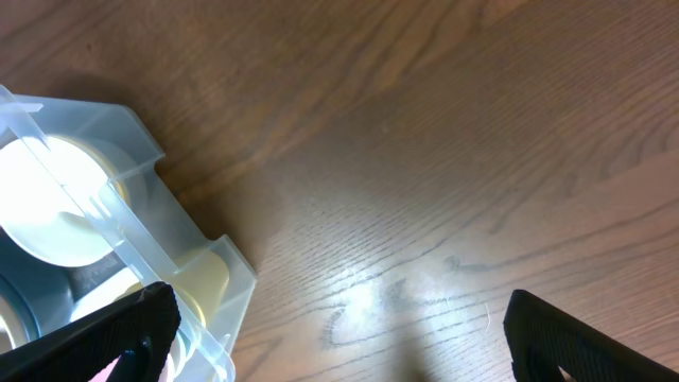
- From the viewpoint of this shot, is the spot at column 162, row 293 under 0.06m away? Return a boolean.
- false
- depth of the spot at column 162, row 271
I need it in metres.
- From the lens, the spot at column 162, row 271 is about 0.26m away.
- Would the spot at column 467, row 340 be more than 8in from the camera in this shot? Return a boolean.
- true
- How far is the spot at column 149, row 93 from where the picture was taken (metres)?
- Along the camera's viewing axis, the spot at column 149, row 93 is 0.33m out.
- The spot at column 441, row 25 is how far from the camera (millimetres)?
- The distance from the camera to the spot at column 441, row 25 is 295mm.
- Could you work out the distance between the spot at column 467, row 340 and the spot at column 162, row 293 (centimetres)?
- Taking depth into account, the spot at column 467, row 340 and the spot at column 162, row 293 are 37cm apart.
